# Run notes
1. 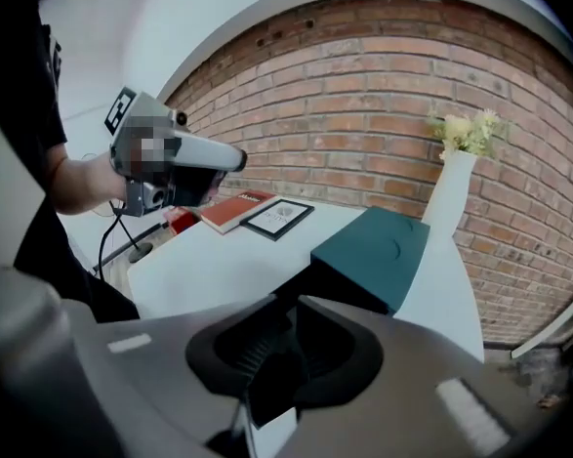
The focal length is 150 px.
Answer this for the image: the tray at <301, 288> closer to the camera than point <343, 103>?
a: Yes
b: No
a

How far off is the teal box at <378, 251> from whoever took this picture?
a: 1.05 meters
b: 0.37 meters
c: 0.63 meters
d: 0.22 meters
d

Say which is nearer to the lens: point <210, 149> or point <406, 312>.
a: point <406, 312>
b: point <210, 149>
b

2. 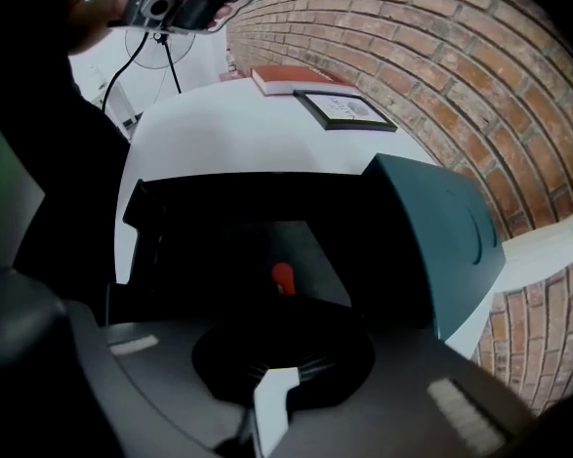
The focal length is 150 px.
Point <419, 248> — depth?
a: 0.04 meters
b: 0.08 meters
b

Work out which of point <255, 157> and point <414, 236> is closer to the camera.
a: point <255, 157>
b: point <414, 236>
b

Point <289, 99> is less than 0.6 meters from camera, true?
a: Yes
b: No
a

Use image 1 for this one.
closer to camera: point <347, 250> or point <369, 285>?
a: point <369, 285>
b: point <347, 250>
a

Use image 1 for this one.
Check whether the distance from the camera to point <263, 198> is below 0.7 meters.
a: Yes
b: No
a

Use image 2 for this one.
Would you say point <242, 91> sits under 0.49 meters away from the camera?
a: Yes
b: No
a

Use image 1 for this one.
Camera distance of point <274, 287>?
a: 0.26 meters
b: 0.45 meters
a

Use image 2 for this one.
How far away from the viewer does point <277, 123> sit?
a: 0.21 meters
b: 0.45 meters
a

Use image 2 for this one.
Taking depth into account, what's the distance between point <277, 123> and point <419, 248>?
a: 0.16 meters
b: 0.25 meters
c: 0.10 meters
b

